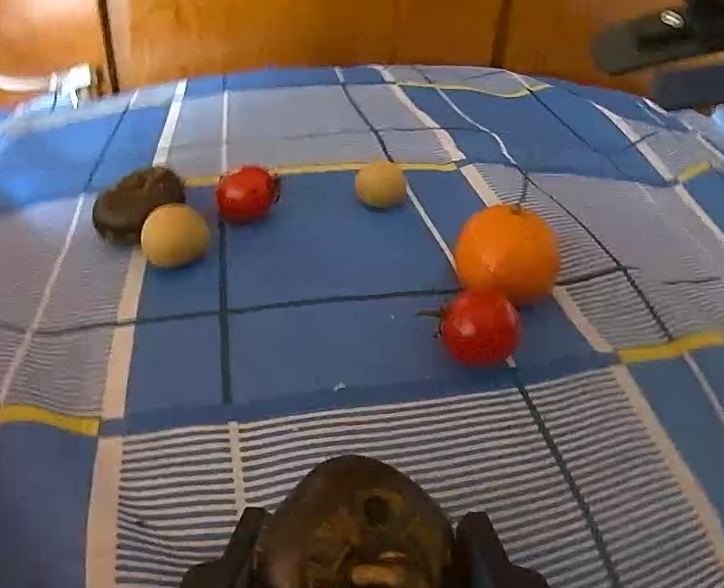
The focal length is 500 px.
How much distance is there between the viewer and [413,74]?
425 millimetres

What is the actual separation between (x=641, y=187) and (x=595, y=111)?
0.11 metres

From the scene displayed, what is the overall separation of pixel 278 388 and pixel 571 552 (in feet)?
0.33

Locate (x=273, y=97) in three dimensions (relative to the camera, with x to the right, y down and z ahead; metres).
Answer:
(-0.066, -0.154, 0.364)

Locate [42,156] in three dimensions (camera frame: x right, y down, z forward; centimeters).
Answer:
(-21.3, -10.4, 28.4)

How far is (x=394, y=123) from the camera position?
330 millimetres

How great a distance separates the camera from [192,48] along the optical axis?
42.0cm

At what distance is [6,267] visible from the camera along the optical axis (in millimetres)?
192

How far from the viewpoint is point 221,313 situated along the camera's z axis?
178mm

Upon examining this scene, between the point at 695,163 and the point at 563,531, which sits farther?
the point at 695,163

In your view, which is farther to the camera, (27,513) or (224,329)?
(224,329)

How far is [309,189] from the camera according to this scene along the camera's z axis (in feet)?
0.83

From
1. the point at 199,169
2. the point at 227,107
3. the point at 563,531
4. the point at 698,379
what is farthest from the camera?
the point at 227,107

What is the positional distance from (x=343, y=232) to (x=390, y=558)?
0.16 m

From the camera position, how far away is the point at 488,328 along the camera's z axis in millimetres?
155

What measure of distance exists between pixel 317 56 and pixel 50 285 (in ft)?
1.20

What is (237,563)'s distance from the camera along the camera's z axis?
83 millimetres
